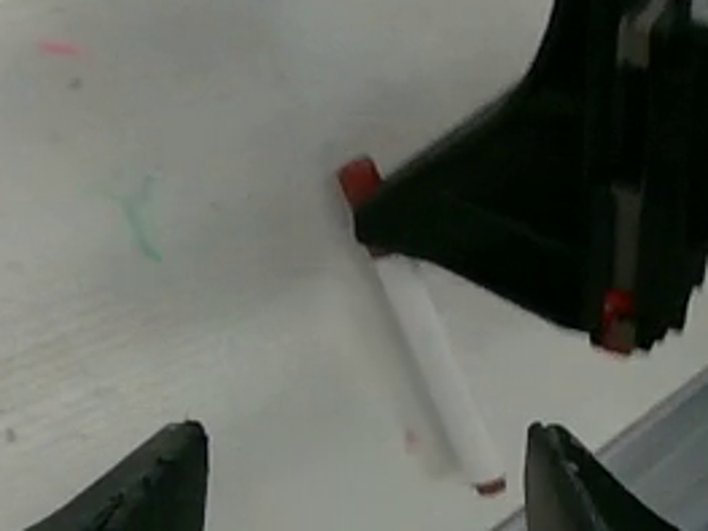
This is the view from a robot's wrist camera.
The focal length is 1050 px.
> Which of these is closer to the viewer: pixel [440, 63] or pixel [25, 343]?
Pixel [25, 343]
> Need depth of pixel [4, 208] from the camera. [centimeters]
About 27.2 centimeters
> What's the depth of pixel [706, 128] in this frame? [centimeters]
About 21.5 centimeters
> From where this photo was taken, how far away is pixel [197, 384]? [centimeters]
About 30.5 centimeters
> how far away is pixel [467, 173] from the camera in this shot
[centimeters]
About 26.9 centimeters
> Could you work out the distance between pixel [25, 343] and pixel [706, 128]? [centimeters]
About 17.6 centimeters
